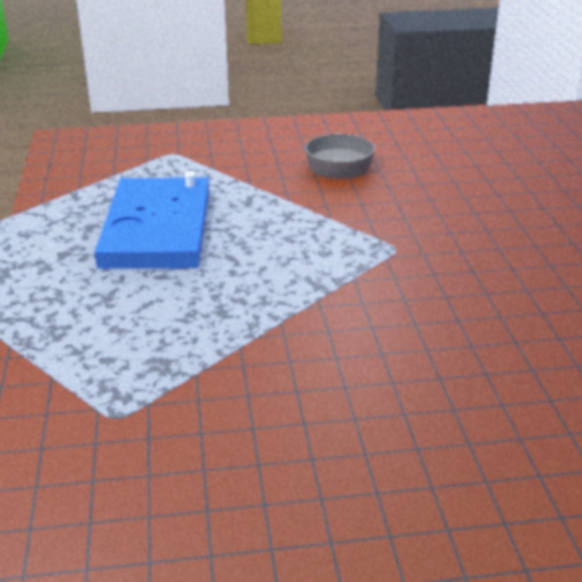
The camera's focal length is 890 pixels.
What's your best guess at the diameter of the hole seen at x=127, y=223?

35 millimeters

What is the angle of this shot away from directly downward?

57 deg

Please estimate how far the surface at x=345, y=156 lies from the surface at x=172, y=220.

298 millimeters

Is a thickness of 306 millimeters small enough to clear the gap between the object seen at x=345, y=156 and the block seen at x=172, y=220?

no

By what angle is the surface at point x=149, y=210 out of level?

1 deg

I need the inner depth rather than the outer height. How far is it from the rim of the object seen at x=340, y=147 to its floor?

20 millimeters

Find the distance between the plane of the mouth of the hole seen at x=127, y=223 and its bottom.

5 millimeters

